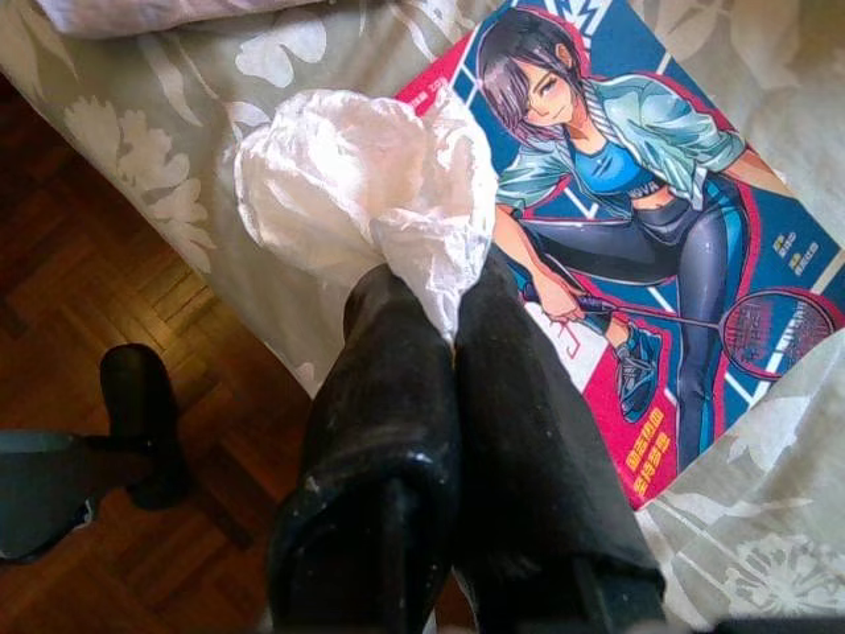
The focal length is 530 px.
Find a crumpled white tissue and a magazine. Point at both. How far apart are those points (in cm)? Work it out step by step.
Crumpled white tissue: at (355, 177), depth ≈ 9.2 cm
Magazine: at (662, 266), depth ≈ 20.7 cm
Gap across the image ≈ 10.6 cm
Depth gap = 20.7 - 9.2 = 11.5 cm
Distance = √(gap across the image² + depth gap²) = √(10.6² + 11.5²) = 15.6 cm
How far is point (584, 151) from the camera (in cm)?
20.3
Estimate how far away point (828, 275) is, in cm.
20.8
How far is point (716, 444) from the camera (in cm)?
21.2
